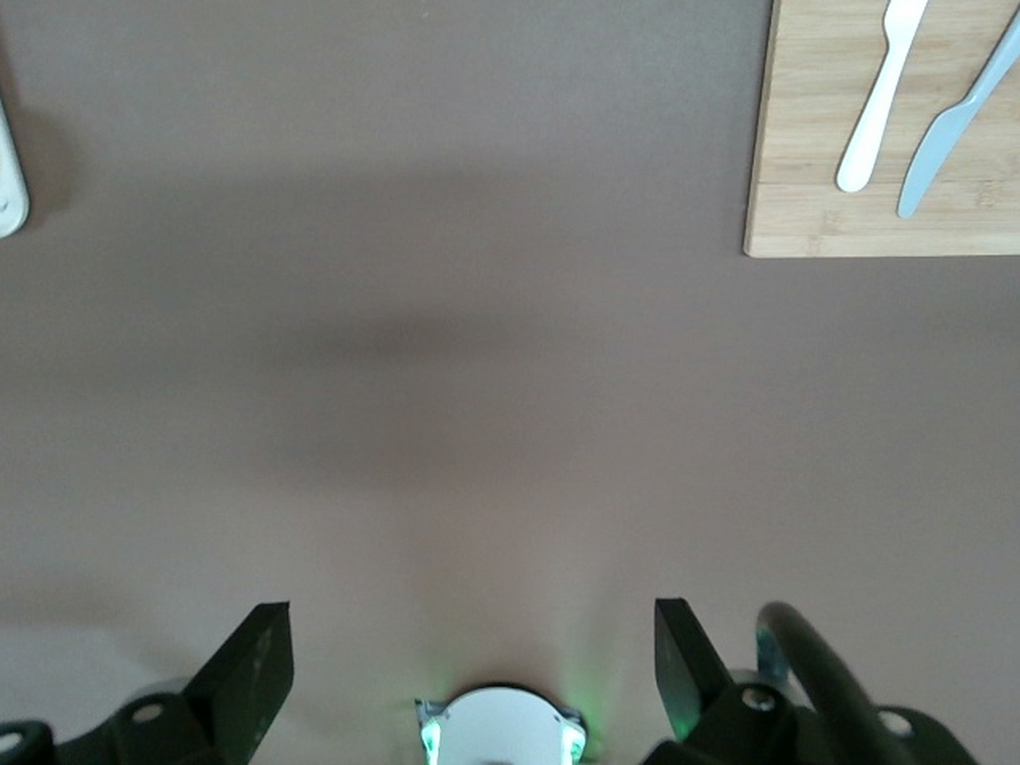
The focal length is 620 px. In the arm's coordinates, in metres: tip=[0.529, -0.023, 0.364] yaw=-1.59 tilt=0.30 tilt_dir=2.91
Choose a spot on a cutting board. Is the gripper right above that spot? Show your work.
Cutting board: at (827, 161)
Spot straight below the gripper: (524, 278)
Offset right in the picture: about 0.219 m
Offset up in the picture: about 0.090 m
Picture right, in the arm's axes = (cos(yaw), sin(yaw)) = (cos(-1.59), sin(-1.59)) = (-0.019, -1.000)
Picture up, in the arm's axes = (-sin(yaw), cos(yaw)) = (1.000, -0.019)
Move = offset right * picture right + offset up * picture up = 0.219 * (-0.019, -1.000) + 0.090 * (1.000, -0.019) = (0.086, -0.221) m
Target = tip + move = (0.529, -0.023) + (0.086, -0.221) = (0.615, -0.244) m
Distance to move = sqrt(0.086^2 + (-0.221)^2) = 0.237 m
Lined up (within 0.02 m)? 0.237 >= 0.02, so no
